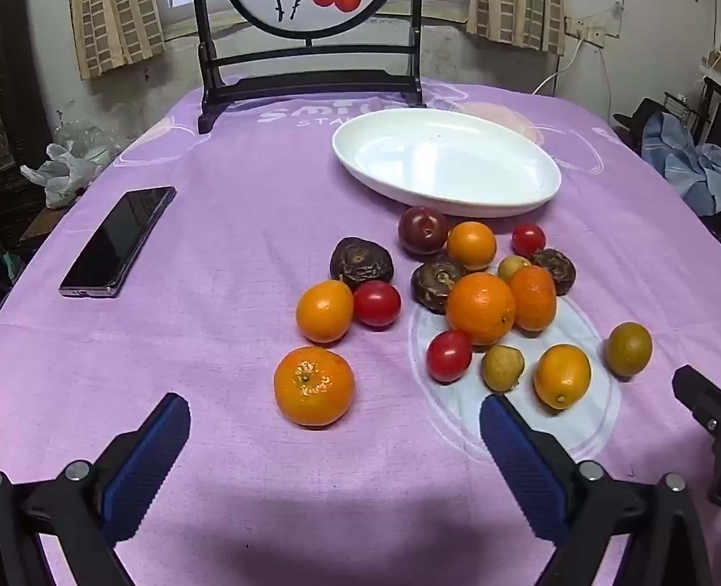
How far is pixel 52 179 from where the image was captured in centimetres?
78.1

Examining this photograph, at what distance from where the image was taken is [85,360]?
19.9 centimetres

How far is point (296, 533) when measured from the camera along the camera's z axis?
0.142 meters

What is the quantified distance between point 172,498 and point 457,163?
41.7cm

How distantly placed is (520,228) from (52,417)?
15.60 inches

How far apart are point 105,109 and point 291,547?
5.055ft

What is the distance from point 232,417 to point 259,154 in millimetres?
325

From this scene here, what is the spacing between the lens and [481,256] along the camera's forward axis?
0.251 m

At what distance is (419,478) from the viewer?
163mm

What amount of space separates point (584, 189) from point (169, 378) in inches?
18.95

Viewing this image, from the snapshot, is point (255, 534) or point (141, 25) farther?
point (141, 25)

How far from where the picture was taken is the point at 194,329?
22.5 centimetres

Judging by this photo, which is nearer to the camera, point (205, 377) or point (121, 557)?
point (121, 557)

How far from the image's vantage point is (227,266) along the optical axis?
26.6 cm

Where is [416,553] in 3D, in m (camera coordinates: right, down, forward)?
(0.030, 0.127, 0.136)

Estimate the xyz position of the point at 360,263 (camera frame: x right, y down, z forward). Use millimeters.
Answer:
(0, -20, 244)

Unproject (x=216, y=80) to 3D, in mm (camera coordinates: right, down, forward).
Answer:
(-241, -370, 488)

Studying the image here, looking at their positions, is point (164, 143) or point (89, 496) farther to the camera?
point (164, 143)

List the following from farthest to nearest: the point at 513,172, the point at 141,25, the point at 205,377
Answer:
1. the point at 141,25
2. the point at 513,172
3. the point at 205,377

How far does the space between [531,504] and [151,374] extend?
0.731 feet

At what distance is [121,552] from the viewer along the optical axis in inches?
4.65

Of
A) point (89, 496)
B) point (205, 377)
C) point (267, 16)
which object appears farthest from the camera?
point (267, 16)

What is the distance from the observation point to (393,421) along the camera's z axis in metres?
0.186
